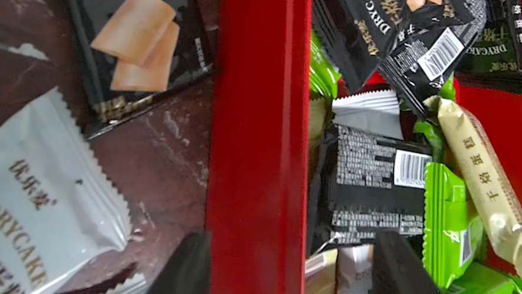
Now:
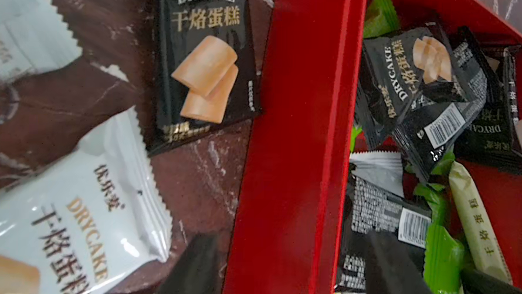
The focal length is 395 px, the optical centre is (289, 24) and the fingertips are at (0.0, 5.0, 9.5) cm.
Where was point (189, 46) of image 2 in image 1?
[110, 8]
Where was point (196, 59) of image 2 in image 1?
[120, 22]
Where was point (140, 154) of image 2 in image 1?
[73, 140]
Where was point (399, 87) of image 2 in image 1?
[380, 19]
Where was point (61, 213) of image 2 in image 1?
out of view
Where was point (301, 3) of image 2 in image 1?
out of view
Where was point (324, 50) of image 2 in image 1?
out of view
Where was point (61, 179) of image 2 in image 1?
out of view
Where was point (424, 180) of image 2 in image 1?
[422, 116]
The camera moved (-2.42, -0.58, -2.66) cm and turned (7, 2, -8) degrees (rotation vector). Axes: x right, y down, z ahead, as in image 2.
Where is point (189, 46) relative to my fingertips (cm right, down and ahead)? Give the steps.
Match in image 1: (110, 8)
Lens distortion: small
Corrected for the turn = (110, 8) rotated by (-7, -2, 8) degrees = (94, 30)
Parallax in x = 94 - 189 = -95 px
Pixels from centre = 94 - 289 = -195 px
Depth = (focal length * move right - pixels from centre * move ahead) / parallax = (395 * (-2.42) - (-195) * (-2.66)) / (-95) = (-955.9 - 518.7) / (-95) = -1474.6 / (-95) = 15.5 cm
Right of the camera = (x - centre x) * depth / focal length = (189 - 289) * 15.5 / 395 = -3.9 cm
Down from the camera = (y - centre y) * depth / focal length = (46 - 24) * 15.5 / 395 = 0.9 cm
From the fingertips = (right, down, depth) - fingertips = (-3.9, 0.9, 15.5) - (0.0, 5.0, 9.5) = (-3.9, -4.1, 6.0) cm
Between the fingers? no
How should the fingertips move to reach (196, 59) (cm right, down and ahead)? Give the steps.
Match in image 1: (120, 22)
Lens distortion: small
Corrected for the turn = (120, 22) rotated by (-7, -2, 8) degrees = (101, 46)
Parallax in x = 101 - 196 = -95 px
Pixels from centre = 101 - 289 = -188 px
Depth = (focal length * move right - pixels from centre * move ahead) / parallax = (395 * (-2.42) - (-188) * (-2.66)) / (-95) = (-955.9 - 500.08) / (-95) = -1455.98 / (-95) = 15.3 cm
Right of the camera = (x - centre x) * depth / focal length = (196 - 289) * 15.3 / 395 = -3.6 cm
Down from the camera = (y - centre y) * depth / focal length = (59 - 24) * 15.3 / 395 = 1.4 cm
From the fingertips = (right, down, depth) - fingertips = (-3.6, 1.4, 15.3) - (0.0, 5.0, 9.5) = (-3.6, -3.6, 5.8) cm
Between the fingers? no
